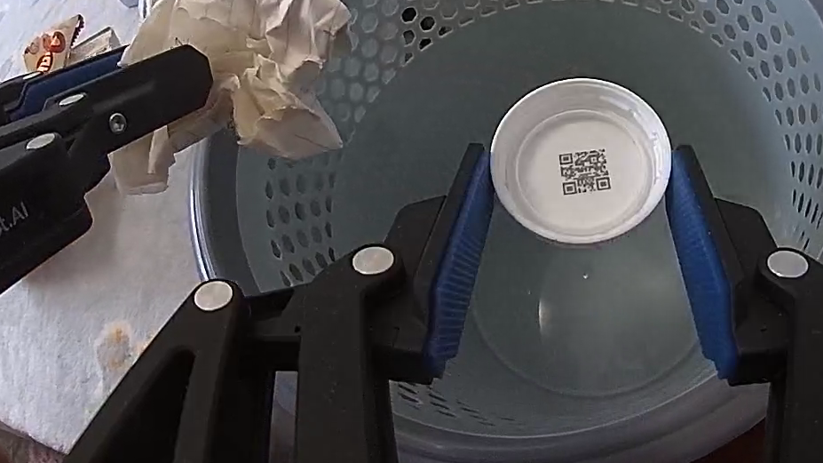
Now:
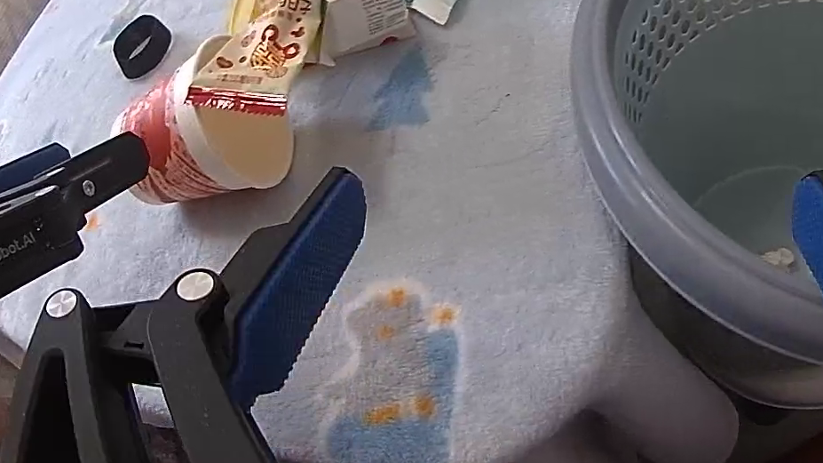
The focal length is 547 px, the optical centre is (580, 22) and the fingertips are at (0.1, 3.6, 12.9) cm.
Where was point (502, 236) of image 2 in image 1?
[175, 285]
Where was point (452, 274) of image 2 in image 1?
[147, 318]
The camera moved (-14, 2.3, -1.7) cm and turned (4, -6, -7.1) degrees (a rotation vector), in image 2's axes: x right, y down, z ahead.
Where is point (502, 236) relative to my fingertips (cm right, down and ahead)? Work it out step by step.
Same point in image 1: (175, 285)
Lens distortion: too large to triangulate
Estimated depth ~ 19.2 cm
Right of the camera ~ -2.9 cm
Down from the camera ~ 8.0 cm
Offset = (right, down, depth) - fingertips = (-2.9, 8.0, 19.2) - (0.1, 3.6, 12.9) = (-3.0, 4.4, 6.3) cm
Between the fingers? no
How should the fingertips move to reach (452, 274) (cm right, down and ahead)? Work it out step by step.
Same point in image 1: (147, 318)
Lens distortion: too large to triangulate
Estimated depth ~ 18.2 cm
Right of the camera ~ -4.7 cm
Down from the camera ~ 9.3 cm
Offset = (right, down, depth) - fingertips = (-4.7, 9.3, 18.2) - (0.1, 3.6, 12.9) = (-4.8, 5.7, 5.3) cm
Between the fingers? no
